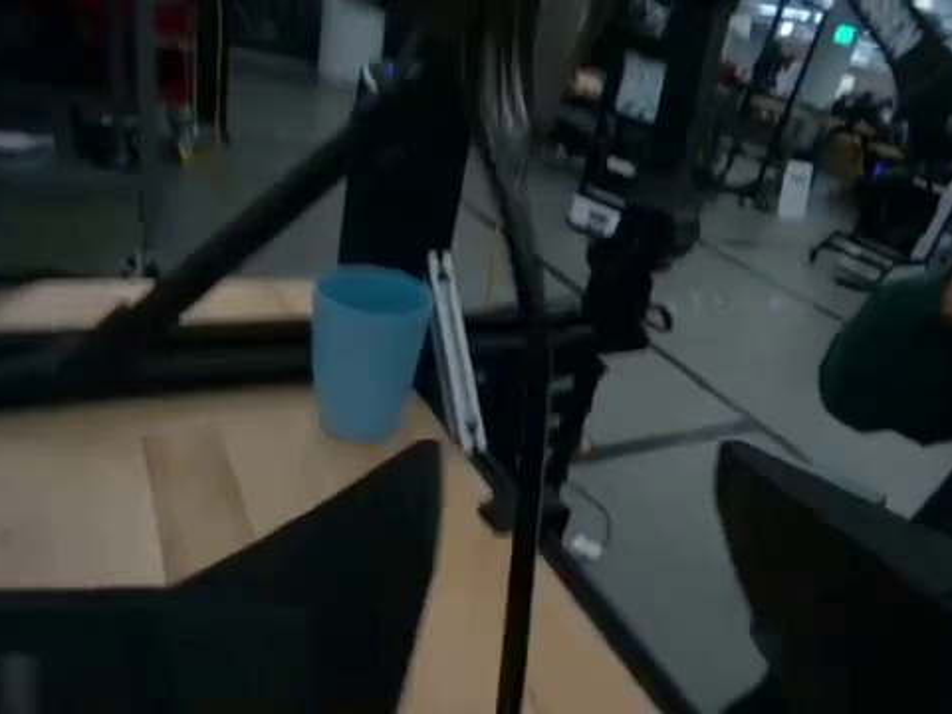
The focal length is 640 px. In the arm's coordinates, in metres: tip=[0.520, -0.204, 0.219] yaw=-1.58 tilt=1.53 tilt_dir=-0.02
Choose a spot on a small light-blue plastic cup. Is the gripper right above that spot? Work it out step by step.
Small light-blue plastic cup: pixel (361, 326)
Going straight down, the gripper lands: below the picture
Error right in the picture ~ -0.100 m
Error up in the picture ~ 0.293 m
Picture right, in the arm's axes = (cos(yaw), sin(yaw)) = (cos(-1.58), sin(-1.58)) = (-0.009, -1.000)
Picture up, in the arm's axes = (-sin(yaw), cos(yaw)) = (1.000, -0.009)
Move = error right * picture right + error up * picture up = -0.100 * (-0.009, -1.000) + 0.293 * (1.000, -0.009) = (0.294, 0.097) m
Target = tip + move = (0.520, -0.204) + (0.294, 0.097) = (0.814, -0.107) m
Distance to move = sqrt(0.294**2 + 0.097**2) = 0.310 m
Lined up (within 0.02 m)? 0.310 >= 0.02, so no
